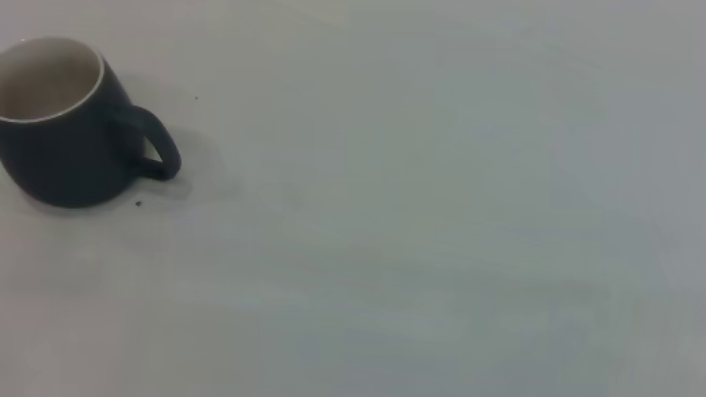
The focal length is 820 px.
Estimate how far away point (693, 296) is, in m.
0.53
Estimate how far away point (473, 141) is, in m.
0.59
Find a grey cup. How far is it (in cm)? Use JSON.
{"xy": [61, 126], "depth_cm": 49.9}
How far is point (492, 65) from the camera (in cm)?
62.7
